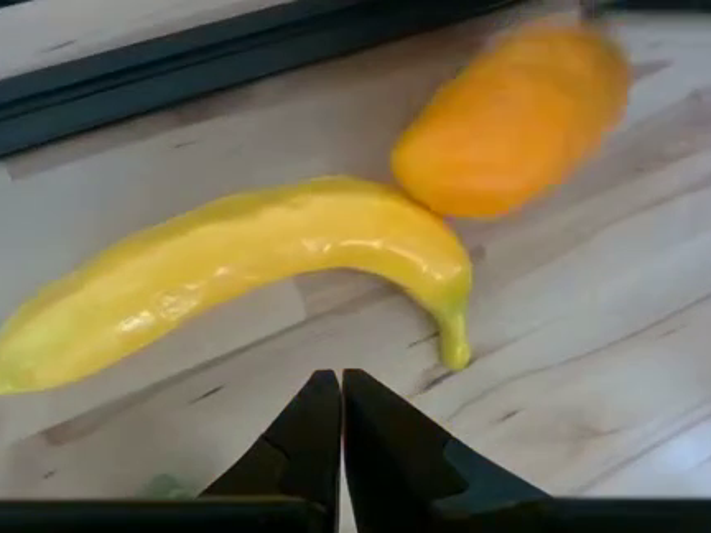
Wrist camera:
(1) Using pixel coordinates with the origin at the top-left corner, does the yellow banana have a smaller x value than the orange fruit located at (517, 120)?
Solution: Yes
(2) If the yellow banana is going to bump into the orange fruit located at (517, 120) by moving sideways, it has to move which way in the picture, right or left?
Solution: Right
